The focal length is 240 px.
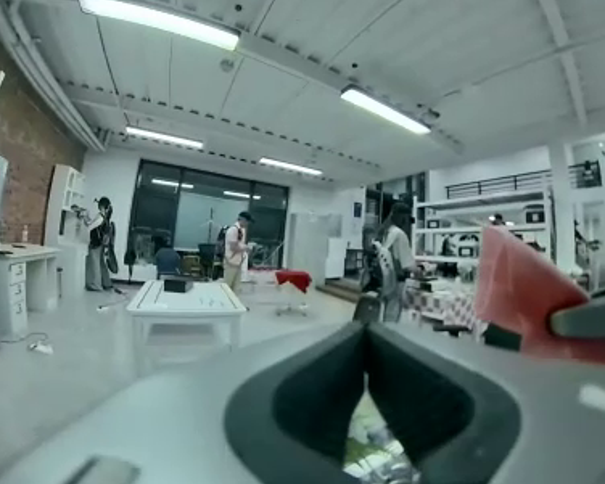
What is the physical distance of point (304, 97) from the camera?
2618 mm

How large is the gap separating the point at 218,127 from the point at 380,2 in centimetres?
292.6

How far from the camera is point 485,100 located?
6.354ft

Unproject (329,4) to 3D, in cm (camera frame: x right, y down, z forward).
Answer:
(9.9, -172.3, 126.3)

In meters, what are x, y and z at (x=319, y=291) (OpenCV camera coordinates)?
(0.352, 1.100, 5.355)

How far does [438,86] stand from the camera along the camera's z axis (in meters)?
1.931

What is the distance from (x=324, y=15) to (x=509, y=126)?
2.883 m

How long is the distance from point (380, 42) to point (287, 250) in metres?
4.336

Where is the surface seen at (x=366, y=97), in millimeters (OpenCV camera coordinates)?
(530, -1298, 1866)

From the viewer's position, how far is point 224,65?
2079 mm

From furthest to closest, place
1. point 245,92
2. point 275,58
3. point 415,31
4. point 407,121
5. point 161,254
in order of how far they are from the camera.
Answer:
point 161,254, point 245,92, point 407,121, point 275,58, point 415,31

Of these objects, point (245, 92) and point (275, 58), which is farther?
point (245, 92)

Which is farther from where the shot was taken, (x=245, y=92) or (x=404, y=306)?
(x=245, y=92)

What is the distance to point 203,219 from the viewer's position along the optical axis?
480.4 cm

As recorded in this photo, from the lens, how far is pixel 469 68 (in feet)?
5.084

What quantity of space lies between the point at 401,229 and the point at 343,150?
272.0 cm

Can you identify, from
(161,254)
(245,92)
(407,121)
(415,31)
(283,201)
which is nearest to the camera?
(415,31)

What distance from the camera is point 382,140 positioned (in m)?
3.489

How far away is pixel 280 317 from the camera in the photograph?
360.6 cm

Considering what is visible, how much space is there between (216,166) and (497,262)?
16.768ft

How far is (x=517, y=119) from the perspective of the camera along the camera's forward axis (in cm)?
209.5

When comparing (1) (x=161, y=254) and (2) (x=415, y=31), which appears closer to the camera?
(2) (x=415, y=31)

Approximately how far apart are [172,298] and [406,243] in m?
1.680
